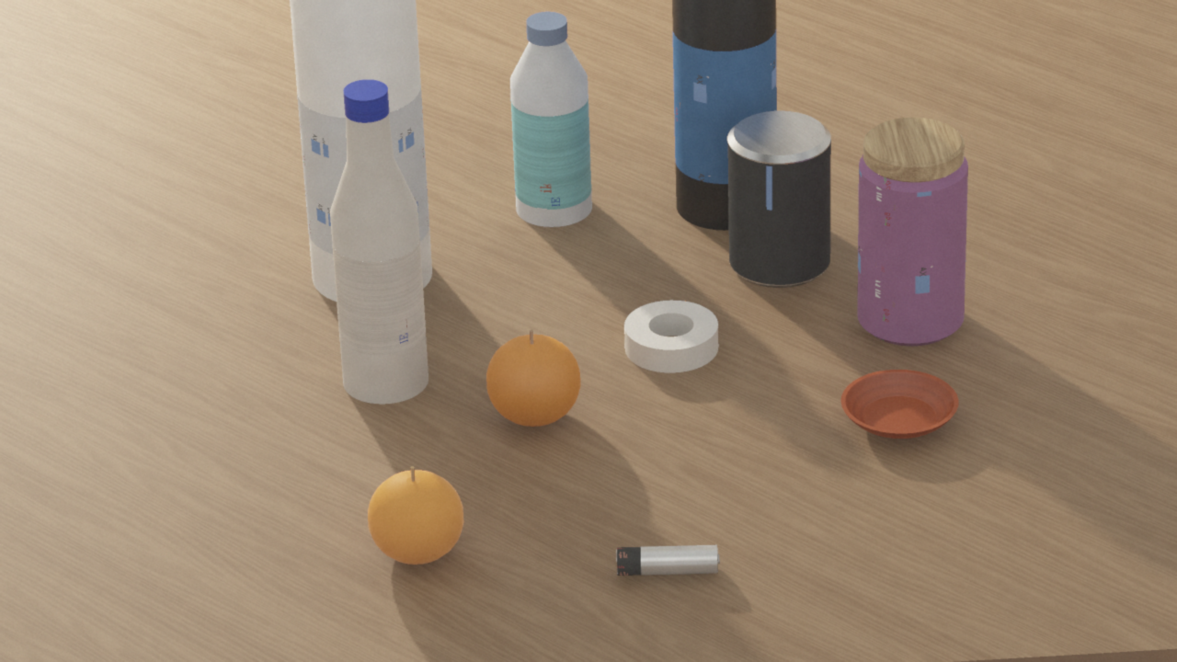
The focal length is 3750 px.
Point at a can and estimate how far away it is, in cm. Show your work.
Pixel: (779, 199)
Opposite edges: (779, 111), (779, 287)
Span in pixels = 287 - 111 = 176 px
True span ≈ 12.7 cm
Distance = focal length * true span / span in pixels = 3750 * 12.7 / 176 = 270.6 cm
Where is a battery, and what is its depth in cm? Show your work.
Pixel: (668, 560)
Opposite edges: (617, 561), (719, 559)
Span in pixels = sqrt((719 - 617)^2 + (561 - 559)^2) = 102 px
True span ≈ 6.6 cm
Distance = focal length * true span / span in pixels = 3750 * 6.6 / 102 = 242.6 cm
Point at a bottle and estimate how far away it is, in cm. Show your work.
Pixel: (551, 127)
Opposite edges: (546, 12), (554, 226)
Span in pixels = sqrt((554 - 546)^2 + (226 - 12)^2) = 214 px
True span ≈ 16.4 cm
Distance = focal length * true span / span in pixels = 3750 * 16.4 / 214 = 287.4 cm
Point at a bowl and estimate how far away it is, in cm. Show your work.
Pixel: (899, 403)
Opposite edges: (841, 404), (957, 404)
Span in pixels = 957 - 841 = 116 px
True span ≈ 7.9 cm
Distance = focal length * true span / span in pixels = 3750 * 7.9 / 116 = 255.4 cm
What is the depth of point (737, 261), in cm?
271.9
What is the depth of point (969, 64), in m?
2.998
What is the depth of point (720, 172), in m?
2.761
